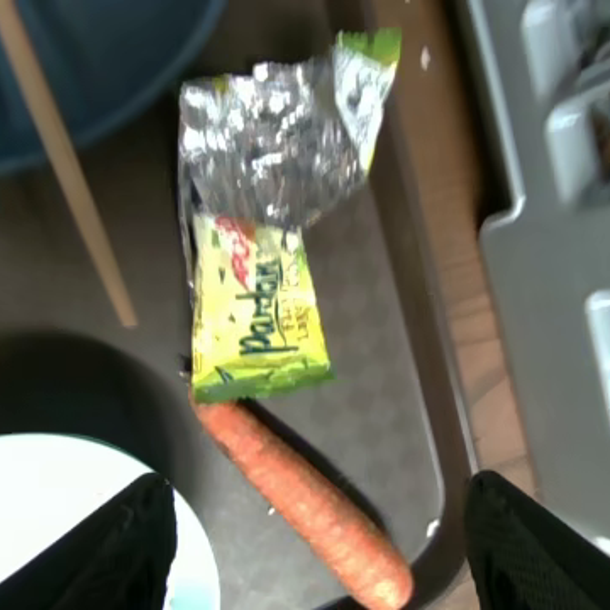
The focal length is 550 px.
To center the large round blue plate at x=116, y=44 on the gripper's axis, what sideways and vertical motion is required? Give it in m. Roughly is fine. Digits only. Use signs: + is right and down. [-0.07, -0.07]
distance left right from fingers to the thin wooden chopstick at x=41, y=102? Give it in m. Roughly is fine. Digits only. Count right as positive. -0.08
Should the TCP slide left or right to align with the crinkled yellow-green wrapper at x=260, y=338? left
In the end effector's frame, what's the up/down move from the current aim to the thin wooden chopstick at x=41, y=102? Give it in m. Roughly is fine. Digits only. Count down as positive. -0.06
